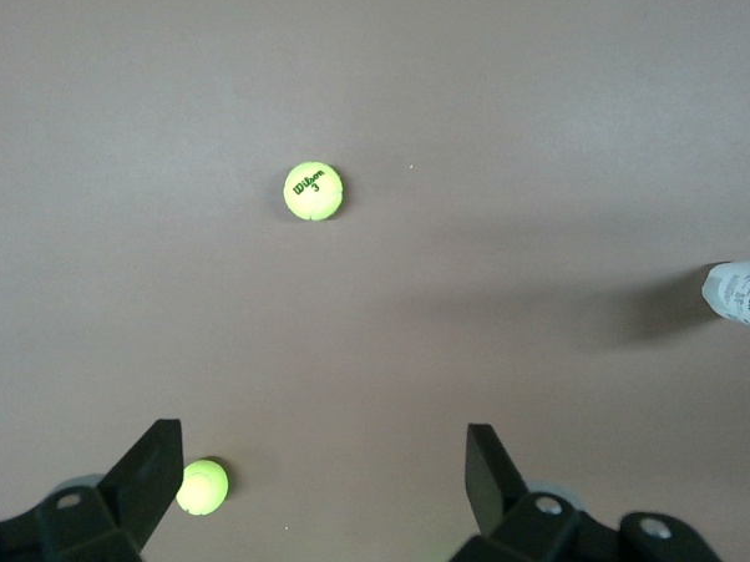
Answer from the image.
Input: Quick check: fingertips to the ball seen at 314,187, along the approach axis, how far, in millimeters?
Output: 396 mm.
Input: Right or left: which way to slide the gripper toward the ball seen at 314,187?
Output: Left.
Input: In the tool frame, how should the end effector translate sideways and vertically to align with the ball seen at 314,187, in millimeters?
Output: Left 37 mm / up 120 mm.
